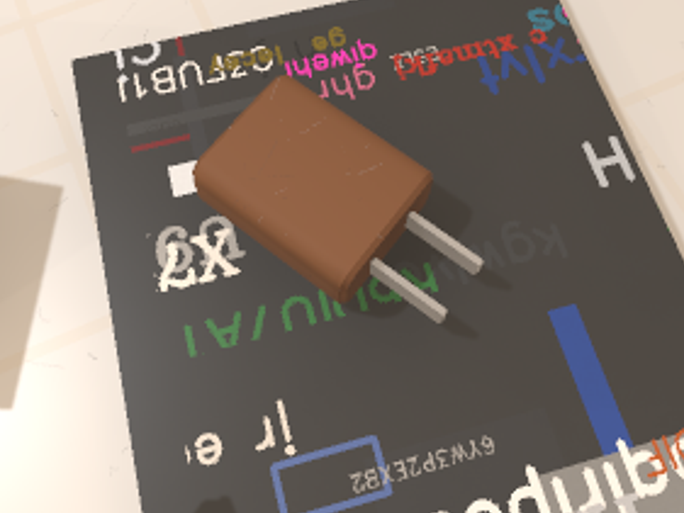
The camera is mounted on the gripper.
What's the depth of the book at [458, 451] in this frame?
A: 16.5 cm B: 35.5 cm
=> A: 16.5 cm
For this image, determine the depth of the charger at [322, 193].
A: 16.3 cm B: 25.5 cm
=> A: 16.3 cm
How far from the camera would you say the surface at [483, 492] is?
A: 7.6 cm B: 3.6 cm C: 1.7 cm D: 16.3 cm
=> D: 16.3 cm
Which object, the surface at [171, 356] or the surface at [653, 185], has more distance to the camera?
A: the surface at [653, 185] B: the surface at [171, 356]
=> A: the surface at [653, 185]
Quick one: depth of the surface at [249, 239]?
A: 44.5 cm B: 70.4 cm C: 17.8 cm D: 28.2 cm
=> C: 17.8 cm
Measure the straight-line distance from the charger at [322, 193] to the surface at [307, 220]. Measure in centimeters.
=> 0.6 cm
